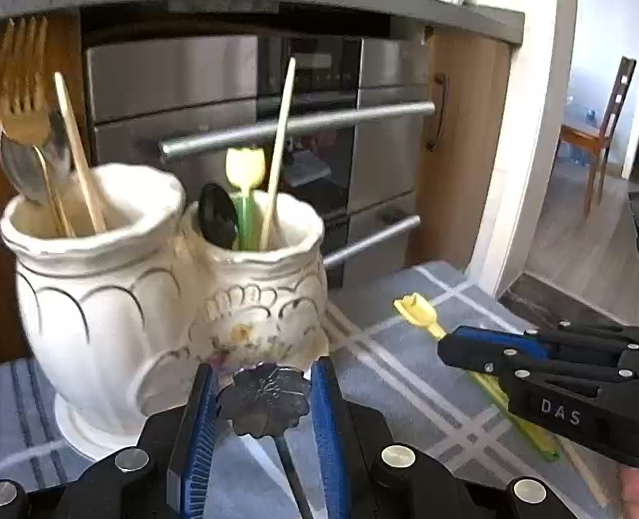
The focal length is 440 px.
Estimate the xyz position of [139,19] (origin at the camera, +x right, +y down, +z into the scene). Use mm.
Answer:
(-193, -270, 408)

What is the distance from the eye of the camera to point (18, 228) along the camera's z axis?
0.524 ft

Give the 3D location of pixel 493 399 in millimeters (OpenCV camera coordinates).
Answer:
(132, 102, 299)

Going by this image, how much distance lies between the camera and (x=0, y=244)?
13.25 inches

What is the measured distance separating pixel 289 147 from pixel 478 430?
426 millimetres

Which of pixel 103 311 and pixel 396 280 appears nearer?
pixel 103 311

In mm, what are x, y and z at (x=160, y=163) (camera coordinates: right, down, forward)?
(-167, -103, 438)

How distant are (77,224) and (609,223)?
2.54 m

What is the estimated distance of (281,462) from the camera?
0.24 meters

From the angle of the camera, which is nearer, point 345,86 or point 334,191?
point 345,86

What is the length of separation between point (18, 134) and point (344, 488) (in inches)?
7.60

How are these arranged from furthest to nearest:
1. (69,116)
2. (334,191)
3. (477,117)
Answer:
(477,117) > (334,191) > (69,116)

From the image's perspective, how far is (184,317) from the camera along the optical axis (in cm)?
19.0

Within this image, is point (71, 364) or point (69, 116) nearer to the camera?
point (71, 364)

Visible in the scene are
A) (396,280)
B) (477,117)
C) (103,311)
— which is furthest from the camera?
(477,117)

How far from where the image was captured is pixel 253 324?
8.84 inches

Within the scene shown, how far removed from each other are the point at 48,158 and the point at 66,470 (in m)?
0.18

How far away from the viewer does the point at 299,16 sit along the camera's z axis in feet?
2.02

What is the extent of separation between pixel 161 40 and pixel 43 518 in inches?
16.92

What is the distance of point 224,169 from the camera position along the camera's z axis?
1.656ft

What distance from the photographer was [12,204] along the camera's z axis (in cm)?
16.8

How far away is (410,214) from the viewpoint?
2.880ft

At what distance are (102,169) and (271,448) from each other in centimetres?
18.9
